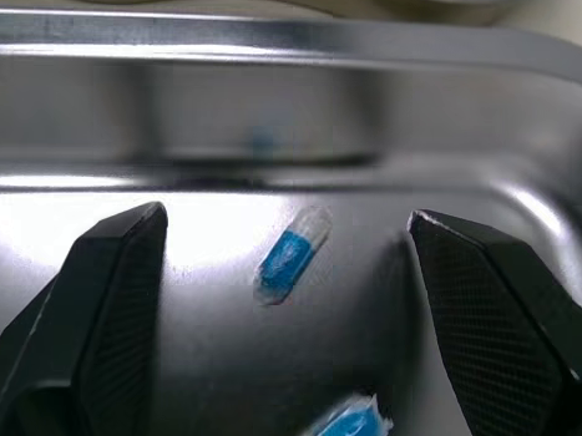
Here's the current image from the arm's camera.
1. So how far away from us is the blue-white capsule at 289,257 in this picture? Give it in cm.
About 10.0 cm.
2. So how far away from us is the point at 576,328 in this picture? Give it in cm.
About 6.5 cm.
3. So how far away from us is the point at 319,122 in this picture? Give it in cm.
About 10.0 cm.
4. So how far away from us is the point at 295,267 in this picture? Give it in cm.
About 10.0 cm.
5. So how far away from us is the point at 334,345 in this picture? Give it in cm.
About 9.8 cm.
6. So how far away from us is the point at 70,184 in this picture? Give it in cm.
About 9.9 cm.
